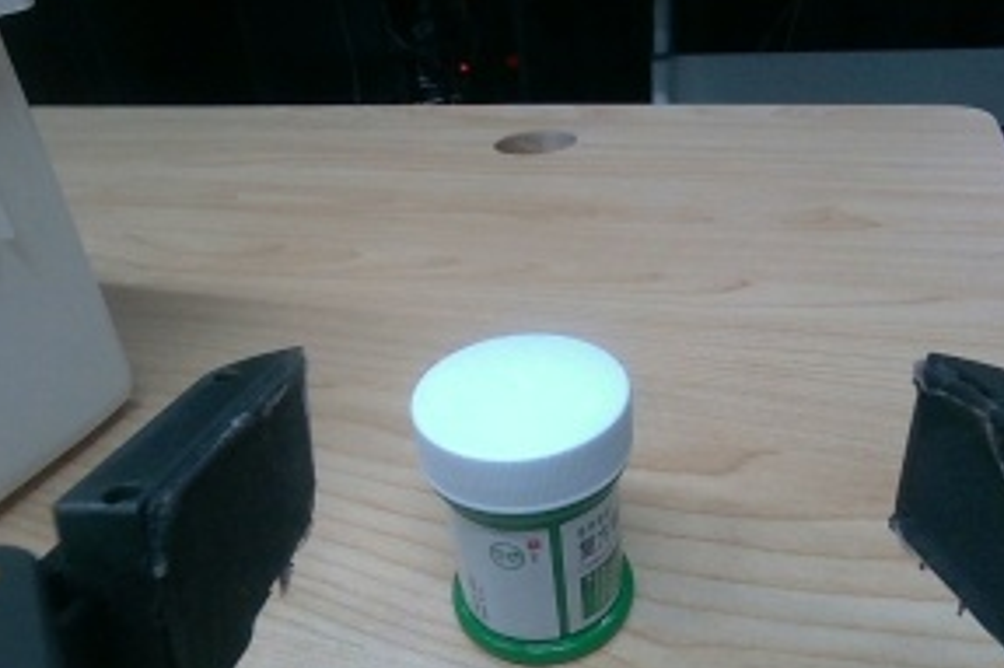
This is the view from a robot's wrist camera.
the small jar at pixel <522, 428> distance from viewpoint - 13.4 centimetres
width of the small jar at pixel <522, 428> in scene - 3.2 centimetres
